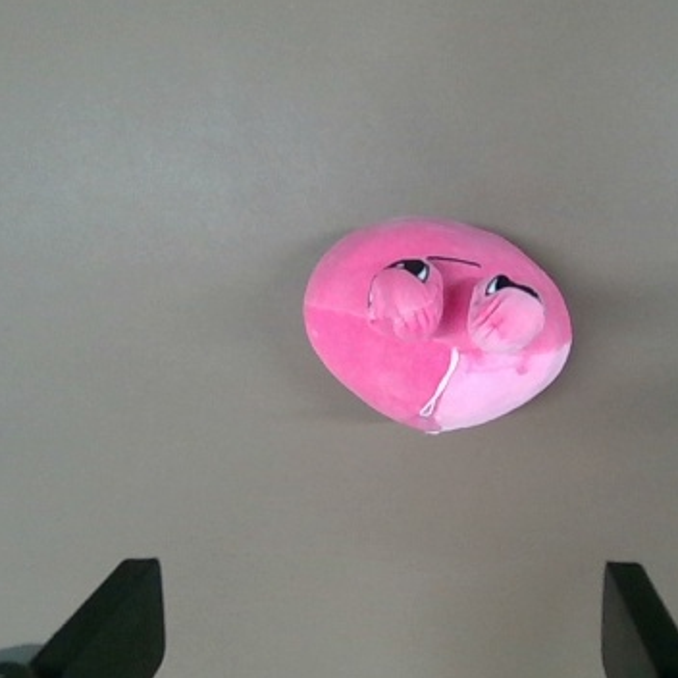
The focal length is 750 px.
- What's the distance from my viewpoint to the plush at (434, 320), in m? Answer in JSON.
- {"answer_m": 0.429}
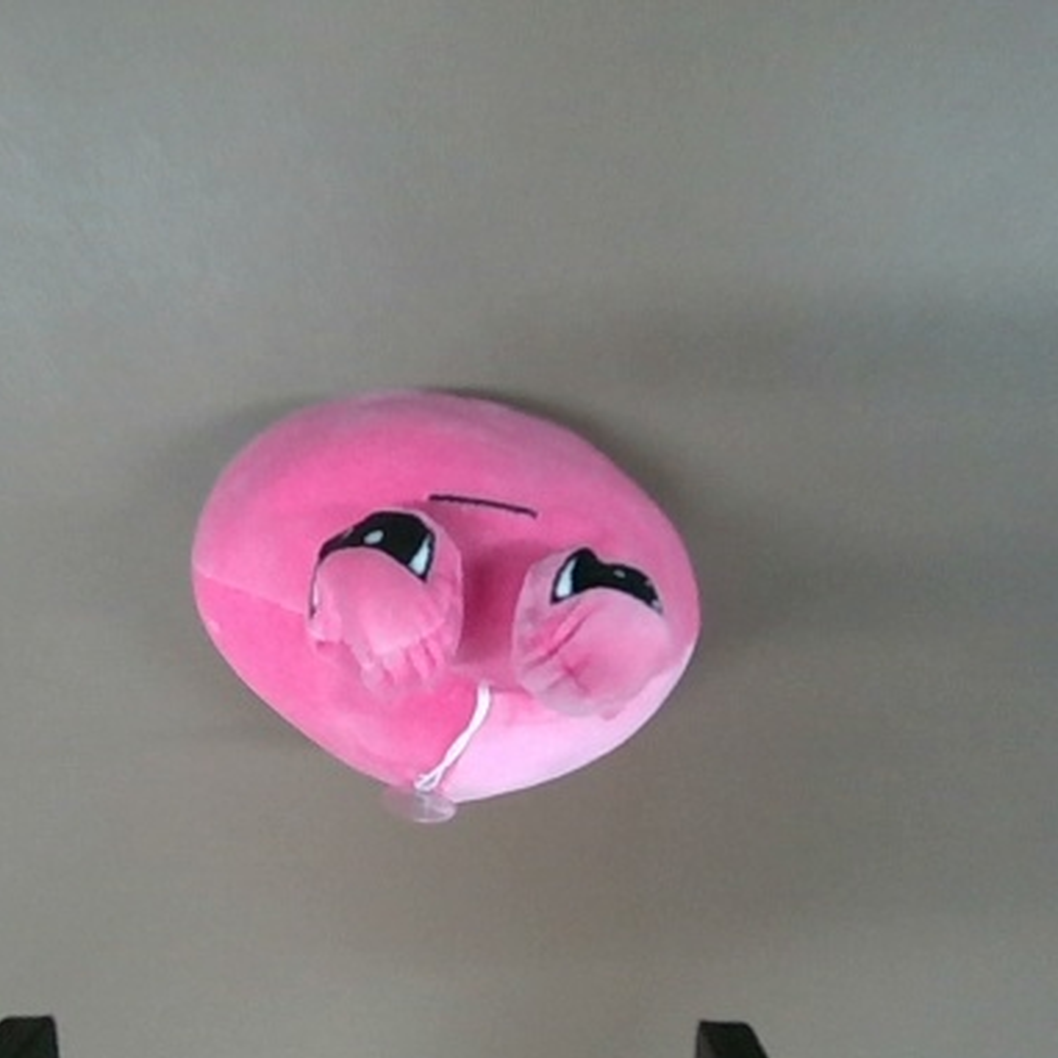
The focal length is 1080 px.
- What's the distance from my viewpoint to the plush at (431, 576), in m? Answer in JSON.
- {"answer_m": 0.298}
